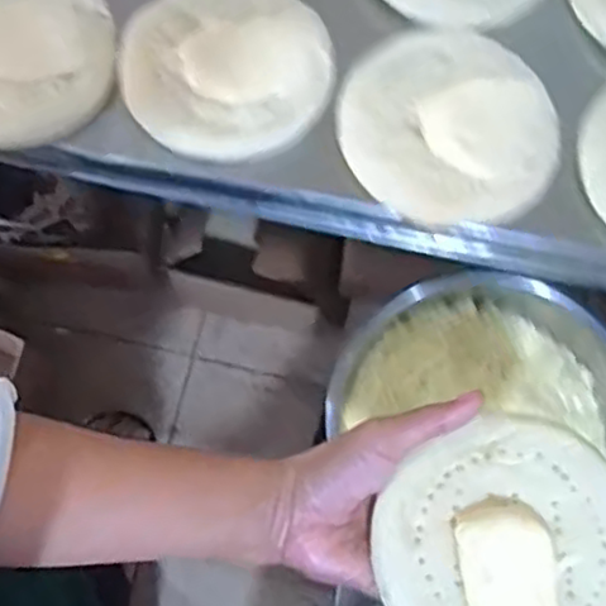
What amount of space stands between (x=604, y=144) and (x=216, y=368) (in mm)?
880

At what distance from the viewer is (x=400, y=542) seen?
1.441ft

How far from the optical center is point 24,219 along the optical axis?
1.017 metres

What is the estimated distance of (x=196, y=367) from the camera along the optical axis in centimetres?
135.8

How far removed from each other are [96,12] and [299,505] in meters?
0.374

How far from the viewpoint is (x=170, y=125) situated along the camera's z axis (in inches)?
22.23

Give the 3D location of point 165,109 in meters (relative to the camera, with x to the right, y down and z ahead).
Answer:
(-0.094, -0.131, 0.565)

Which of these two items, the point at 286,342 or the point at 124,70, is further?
the point at 286,342

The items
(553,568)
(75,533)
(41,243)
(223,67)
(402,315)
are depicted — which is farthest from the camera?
(41,243)

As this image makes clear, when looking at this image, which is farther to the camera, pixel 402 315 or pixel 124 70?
pixel 402 315

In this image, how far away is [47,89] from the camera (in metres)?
0.572

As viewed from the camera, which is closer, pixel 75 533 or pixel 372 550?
pixel 75 533

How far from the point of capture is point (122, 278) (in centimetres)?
133.7

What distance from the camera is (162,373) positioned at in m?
1.362

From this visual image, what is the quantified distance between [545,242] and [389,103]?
0.143 meters

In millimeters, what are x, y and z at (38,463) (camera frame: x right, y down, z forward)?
(-124, 75, 381)

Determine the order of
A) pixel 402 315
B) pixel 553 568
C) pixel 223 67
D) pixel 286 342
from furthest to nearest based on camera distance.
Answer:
pixel 286 342 > pixel 402 315 > pixel 223 67 > pixel 553 568

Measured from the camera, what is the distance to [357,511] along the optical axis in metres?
0.447

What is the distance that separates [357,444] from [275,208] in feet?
0.684

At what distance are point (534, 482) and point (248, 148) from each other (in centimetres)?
28.5

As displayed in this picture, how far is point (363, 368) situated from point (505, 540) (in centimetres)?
31.0

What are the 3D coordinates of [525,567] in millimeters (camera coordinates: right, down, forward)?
(116, 139, 435)

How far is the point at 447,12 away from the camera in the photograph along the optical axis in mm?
595
